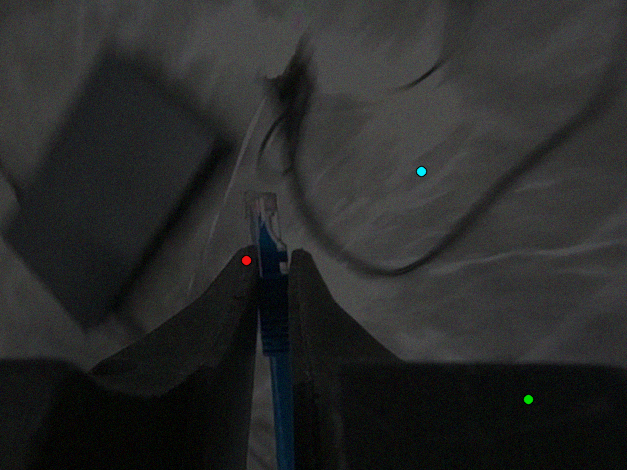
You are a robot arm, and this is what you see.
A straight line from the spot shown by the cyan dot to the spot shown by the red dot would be 19 centimeters long.
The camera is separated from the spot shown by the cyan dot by 31 centimeters.
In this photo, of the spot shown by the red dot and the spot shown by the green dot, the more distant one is the spot shown by the red dot.
